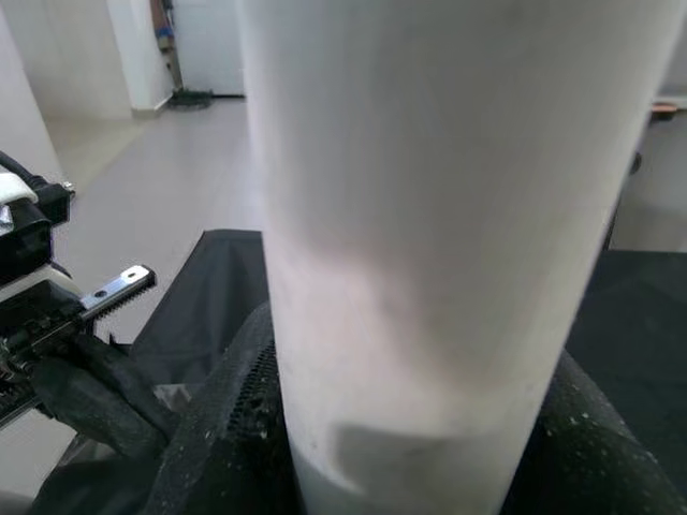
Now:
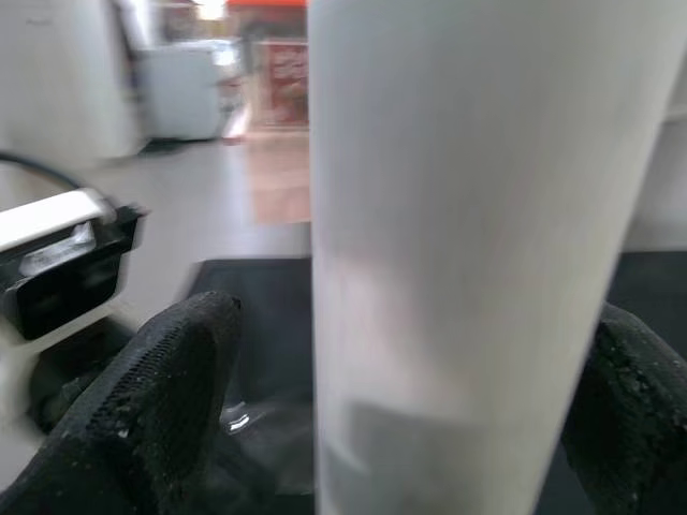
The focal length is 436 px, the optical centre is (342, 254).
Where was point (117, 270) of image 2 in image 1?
moved
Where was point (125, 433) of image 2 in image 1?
on the gripper
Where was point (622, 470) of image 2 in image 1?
on the gripper
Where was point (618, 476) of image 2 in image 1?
on the gripper
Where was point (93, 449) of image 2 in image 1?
on the gripper
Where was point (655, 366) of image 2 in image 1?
on the gripper
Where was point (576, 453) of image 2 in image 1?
on the gripper
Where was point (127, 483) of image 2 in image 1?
on the gripper
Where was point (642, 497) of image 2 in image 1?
on the gripper
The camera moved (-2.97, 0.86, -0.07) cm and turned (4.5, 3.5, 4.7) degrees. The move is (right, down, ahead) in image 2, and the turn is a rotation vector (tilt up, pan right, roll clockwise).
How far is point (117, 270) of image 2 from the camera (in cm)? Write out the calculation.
Same point in image 1: it moved, so can't triangulate
Depth ≈ 16.7 cm
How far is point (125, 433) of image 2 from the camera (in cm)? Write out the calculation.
Same point in image 1: it moves with the camera, so can't triangulate
Depth ≈ 5.9 cm
